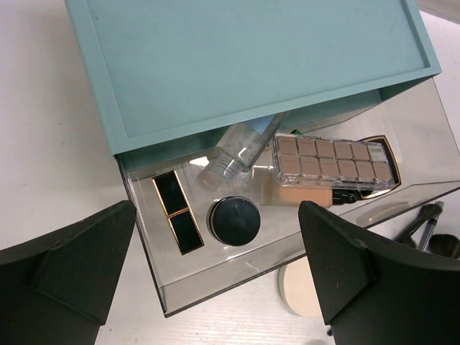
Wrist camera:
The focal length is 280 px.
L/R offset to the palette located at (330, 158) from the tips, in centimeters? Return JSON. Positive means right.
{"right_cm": 10.6}

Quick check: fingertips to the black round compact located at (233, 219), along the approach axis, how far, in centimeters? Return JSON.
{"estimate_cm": 4.9}

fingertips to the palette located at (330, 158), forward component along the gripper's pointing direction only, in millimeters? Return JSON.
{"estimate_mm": 110}

